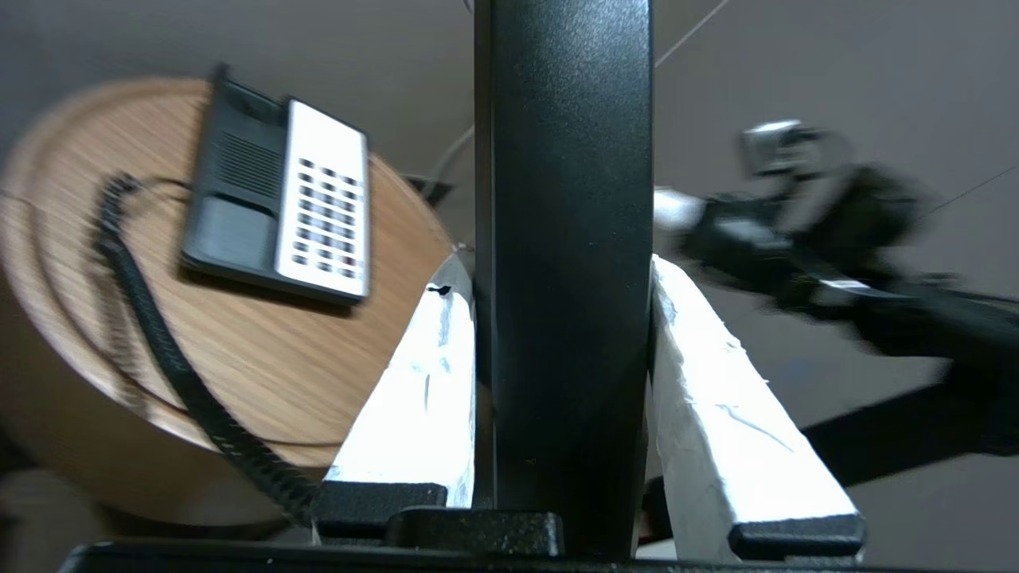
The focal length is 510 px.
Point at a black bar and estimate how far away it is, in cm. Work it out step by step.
Pixel: (564, 48)
Edges: (475, 278), (648, 278)
Apparent span = 648 - 475 = 173 px
True span ~ 3.7 cm
Distance from the camera = focal length * true span / apparent span = 510 * 3.7 / 173 = 10.9 cm
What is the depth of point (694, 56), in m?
1.054
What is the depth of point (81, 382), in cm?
30.5
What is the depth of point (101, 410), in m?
0.315
